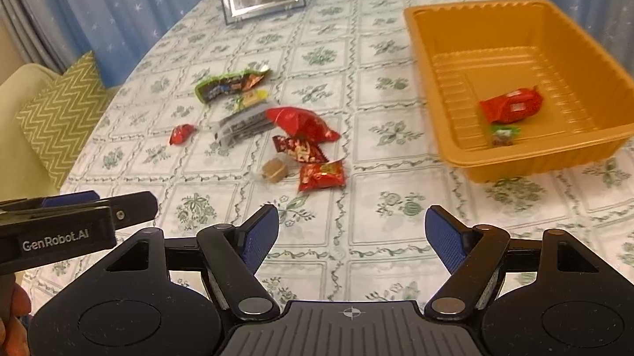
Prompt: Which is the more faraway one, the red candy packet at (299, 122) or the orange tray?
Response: the orange tray

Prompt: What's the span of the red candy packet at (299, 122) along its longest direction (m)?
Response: 0.079 m

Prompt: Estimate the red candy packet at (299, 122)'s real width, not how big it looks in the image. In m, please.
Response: 0.028 m

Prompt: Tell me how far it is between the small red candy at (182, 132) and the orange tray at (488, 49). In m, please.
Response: 0.421 m

